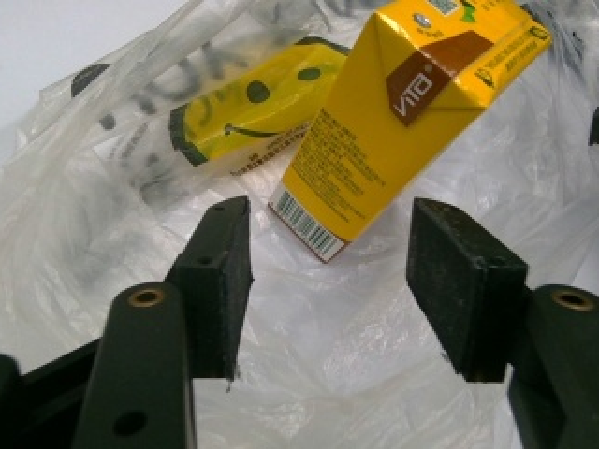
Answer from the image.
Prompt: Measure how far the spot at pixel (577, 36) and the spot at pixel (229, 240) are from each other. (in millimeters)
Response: About 326 millimeters.

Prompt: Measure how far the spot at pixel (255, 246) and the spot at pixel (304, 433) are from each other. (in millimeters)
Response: About 79 millimeters.

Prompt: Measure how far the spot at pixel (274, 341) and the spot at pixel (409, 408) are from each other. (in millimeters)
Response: About 64 millimeters.

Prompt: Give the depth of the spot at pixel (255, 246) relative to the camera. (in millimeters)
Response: About 185 millimeters.

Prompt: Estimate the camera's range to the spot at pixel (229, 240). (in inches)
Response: About 3.4 inches.

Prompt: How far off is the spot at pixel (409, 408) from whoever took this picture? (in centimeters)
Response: About 17.1 centimeters.

